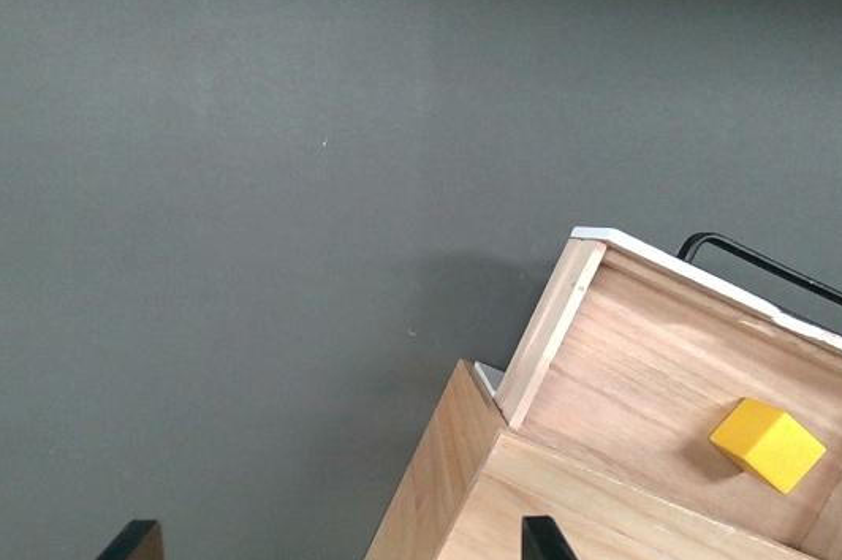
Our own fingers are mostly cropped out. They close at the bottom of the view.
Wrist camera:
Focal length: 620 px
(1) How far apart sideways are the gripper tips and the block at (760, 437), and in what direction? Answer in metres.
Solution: Right: 0.304 m.
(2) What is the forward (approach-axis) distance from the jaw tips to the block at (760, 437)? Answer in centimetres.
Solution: 30.8 cm.
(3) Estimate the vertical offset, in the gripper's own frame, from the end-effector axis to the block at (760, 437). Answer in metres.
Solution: Down: 0.052 m.
